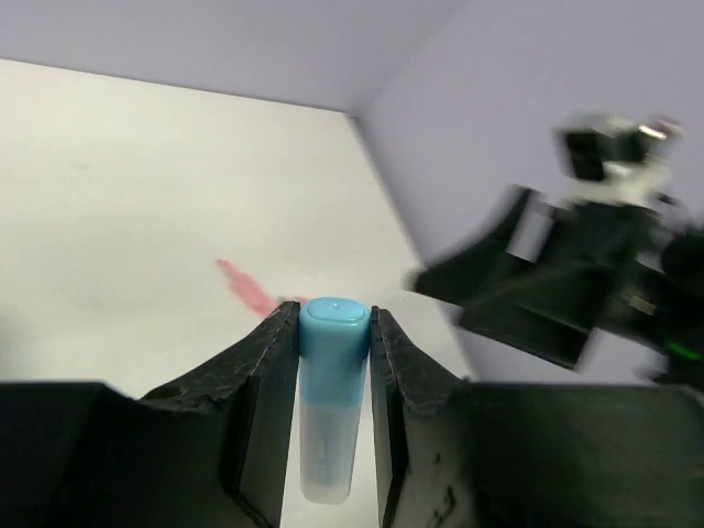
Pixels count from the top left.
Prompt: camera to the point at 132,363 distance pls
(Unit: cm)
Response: 43.3 cm from the camera.

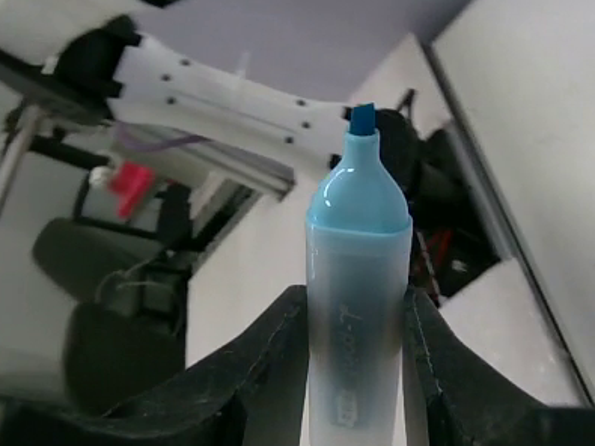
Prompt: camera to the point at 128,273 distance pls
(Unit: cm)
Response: 277.1 cm from the camera.

